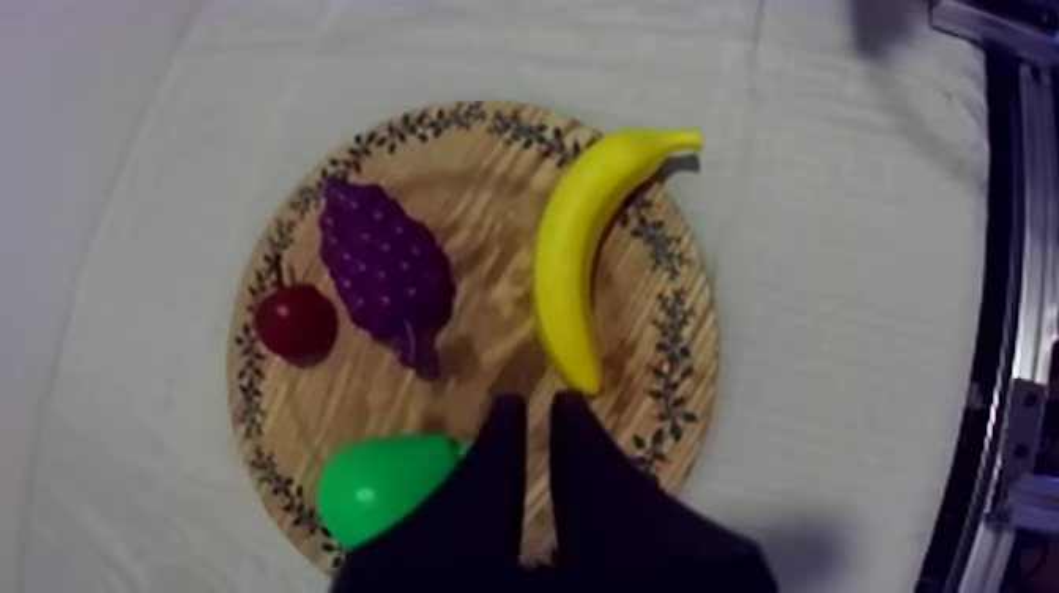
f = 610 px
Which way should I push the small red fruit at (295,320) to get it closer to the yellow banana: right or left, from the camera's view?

right

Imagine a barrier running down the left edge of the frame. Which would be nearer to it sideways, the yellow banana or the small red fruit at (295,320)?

the small red fruit

